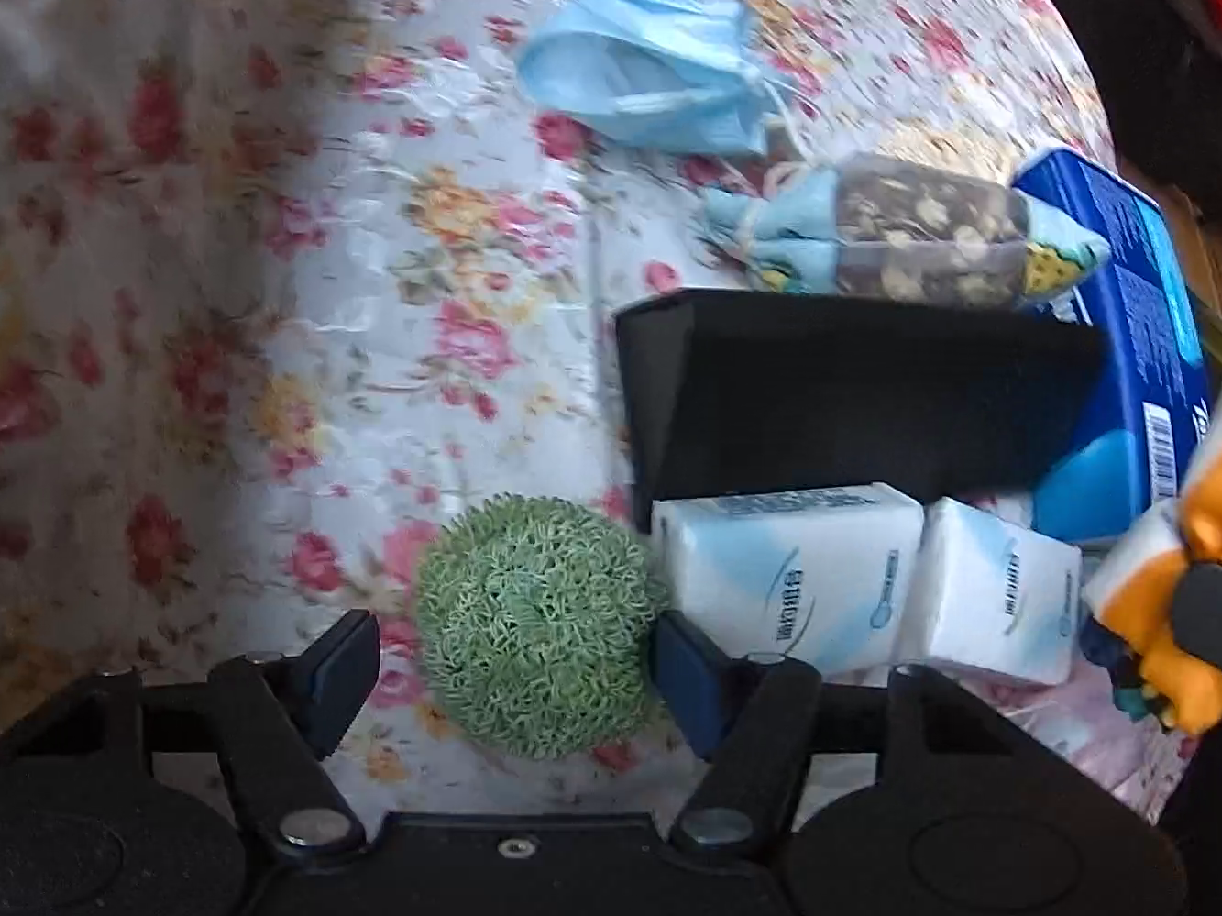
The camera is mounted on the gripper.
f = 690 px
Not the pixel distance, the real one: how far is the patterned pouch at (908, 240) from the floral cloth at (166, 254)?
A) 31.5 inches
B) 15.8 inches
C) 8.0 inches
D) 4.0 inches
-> C
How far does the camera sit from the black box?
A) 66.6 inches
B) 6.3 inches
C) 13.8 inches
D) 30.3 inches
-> B
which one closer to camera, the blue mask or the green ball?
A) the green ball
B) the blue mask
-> A
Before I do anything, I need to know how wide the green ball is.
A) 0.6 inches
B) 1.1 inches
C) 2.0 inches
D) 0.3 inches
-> C
